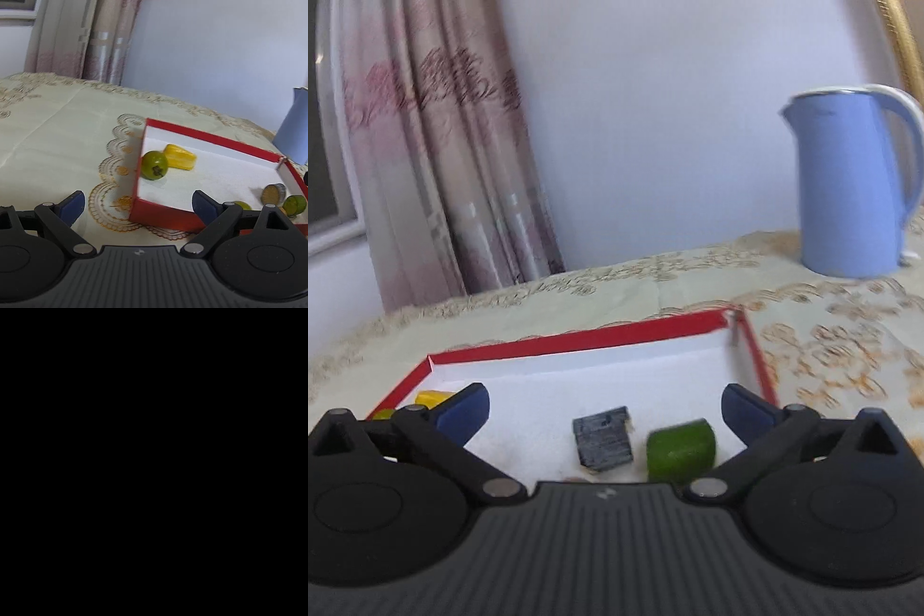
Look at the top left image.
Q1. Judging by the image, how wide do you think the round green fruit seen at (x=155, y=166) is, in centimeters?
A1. 3.3

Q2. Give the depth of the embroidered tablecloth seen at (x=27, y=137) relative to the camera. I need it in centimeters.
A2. 24.0

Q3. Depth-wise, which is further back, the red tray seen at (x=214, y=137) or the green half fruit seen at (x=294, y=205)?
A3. red tray

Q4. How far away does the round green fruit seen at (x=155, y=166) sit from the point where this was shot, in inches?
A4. 8.4

